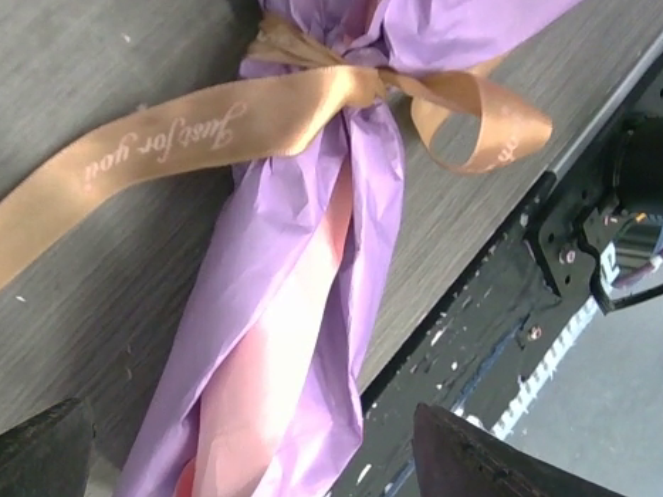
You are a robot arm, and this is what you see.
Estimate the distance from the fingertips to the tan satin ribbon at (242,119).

Around 10.8 cm, I'd say.

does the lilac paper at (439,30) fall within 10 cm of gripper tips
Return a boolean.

false

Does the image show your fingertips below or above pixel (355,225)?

In the image, the fingertips are below pixel (355,225).

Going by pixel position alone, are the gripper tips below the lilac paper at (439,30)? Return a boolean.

True.

